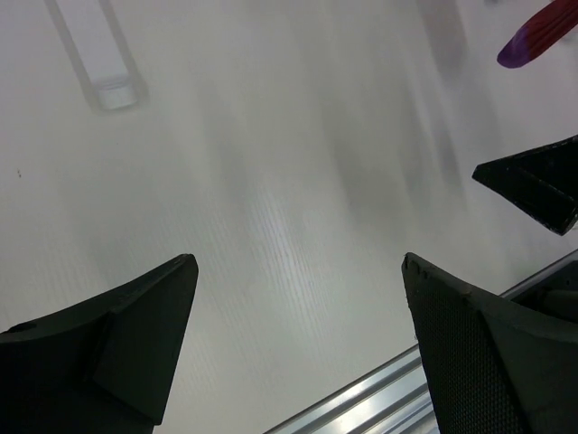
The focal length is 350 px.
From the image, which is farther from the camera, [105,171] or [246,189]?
[246,189]

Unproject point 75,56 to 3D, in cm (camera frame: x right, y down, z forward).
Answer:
(-17.0, -12.6, 27.2)

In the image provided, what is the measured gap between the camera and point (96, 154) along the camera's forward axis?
0.28 meters

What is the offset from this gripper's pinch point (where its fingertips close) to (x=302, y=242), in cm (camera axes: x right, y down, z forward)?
(0.7, 0.5, 18.9)

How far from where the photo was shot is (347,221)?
0.36 m

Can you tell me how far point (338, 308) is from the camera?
348 mm

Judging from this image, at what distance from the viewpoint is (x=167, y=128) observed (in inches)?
11.79

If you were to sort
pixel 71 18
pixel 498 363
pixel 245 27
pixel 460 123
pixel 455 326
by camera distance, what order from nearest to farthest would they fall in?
pixel 498 363, pixel 455 326, pixel 71 18, pixel 245 27, pixel 460 123

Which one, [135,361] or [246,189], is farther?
[246,189]

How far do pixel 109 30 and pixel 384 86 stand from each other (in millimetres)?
268

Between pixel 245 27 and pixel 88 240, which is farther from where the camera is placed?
pixel 245 27

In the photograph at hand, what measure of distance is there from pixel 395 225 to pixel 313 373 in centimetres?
17.2

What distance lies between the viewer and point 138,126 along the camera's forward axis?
291 millimetres

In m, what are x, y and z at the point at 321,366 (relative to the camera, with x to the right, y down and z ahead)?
(0.027, 0.143, 0.338)

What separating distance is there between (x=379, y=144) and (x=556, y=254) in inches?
12.16

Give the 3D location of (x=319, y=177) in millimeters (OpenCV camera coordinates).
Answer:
(25, -39, 350)

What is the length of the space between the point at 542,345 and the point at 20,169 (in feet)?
1.06

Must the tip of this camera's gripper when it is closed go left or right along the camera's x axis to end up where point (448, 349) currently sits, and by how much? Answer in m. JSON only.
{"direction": "right", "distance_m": 0.045}

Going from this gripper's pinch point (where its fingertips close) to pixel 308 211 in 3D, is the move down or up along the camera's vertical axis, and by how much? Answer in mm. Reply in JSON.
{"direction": "up", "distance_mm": 25}

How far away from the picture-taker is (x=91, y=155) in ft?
0.91

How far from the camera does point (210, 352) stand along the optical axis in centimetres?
30.1

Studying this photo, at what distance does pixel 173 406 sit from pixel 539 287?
0.45 meters

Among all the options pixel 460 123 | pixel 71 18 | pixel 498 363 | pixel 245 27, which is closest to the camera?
pixel 498 363

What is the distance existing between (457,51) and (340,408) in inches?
16.86

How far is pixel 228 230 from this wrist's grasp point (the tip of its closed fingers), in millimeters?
175

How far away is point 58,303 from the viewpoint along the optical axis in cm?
26.3

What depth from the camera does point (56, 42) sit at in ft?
0.89
